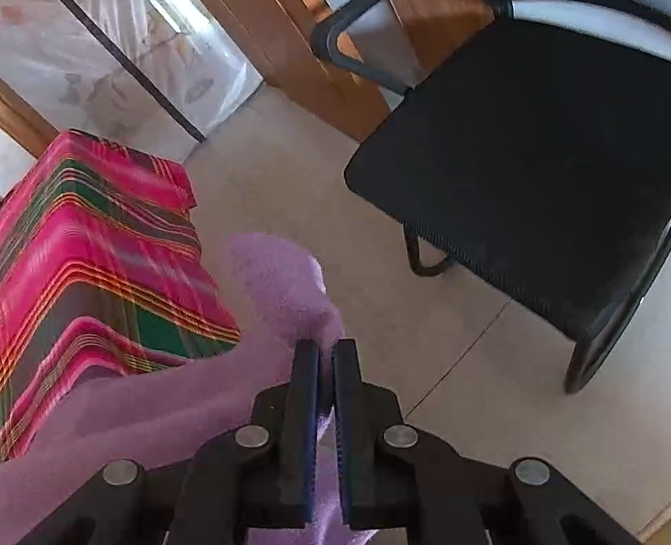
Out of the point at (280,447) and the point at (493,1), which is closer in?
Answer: The point at (280,447)
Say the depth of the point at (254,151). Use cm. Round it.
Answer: About 150 centimetres
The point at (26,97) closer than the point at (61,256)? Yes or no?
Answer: No
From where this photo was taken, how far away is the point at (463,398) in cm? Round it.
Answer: About 74 centimetres
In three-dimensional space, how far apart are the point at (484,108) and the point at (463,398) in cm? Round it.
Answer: About 51 centimetres
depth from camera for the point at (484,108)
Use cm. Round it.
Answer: About 54 centimetres
